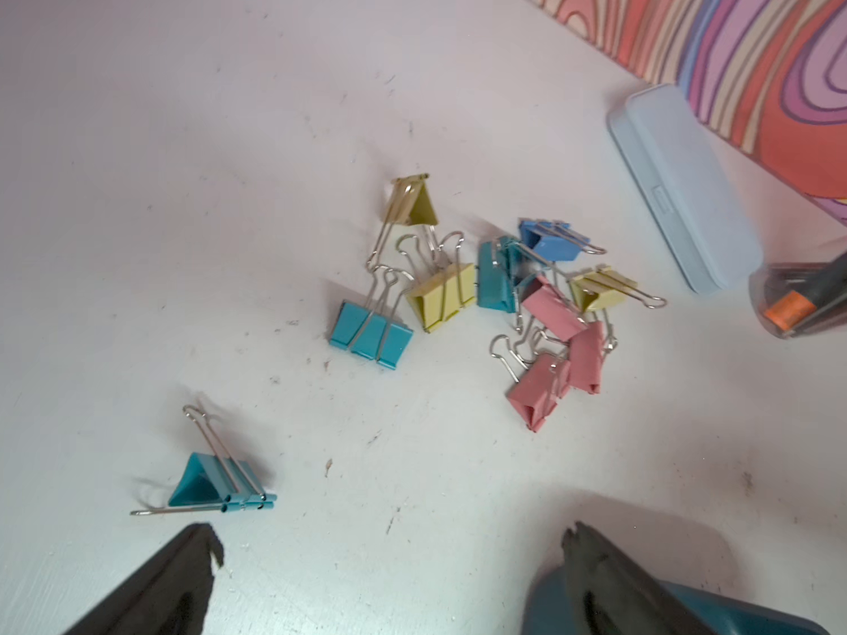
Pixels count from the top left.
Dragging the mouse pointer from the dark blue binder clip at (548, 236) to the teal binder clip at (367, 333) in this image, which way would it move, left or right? Left
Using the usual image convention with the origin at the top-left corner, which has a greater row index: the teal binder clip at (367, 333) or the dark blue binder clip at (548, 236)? The teal binder clip
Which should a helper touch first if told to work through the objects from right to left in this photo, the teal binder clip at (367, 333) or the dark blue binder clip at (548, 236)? The dark blue binder clip
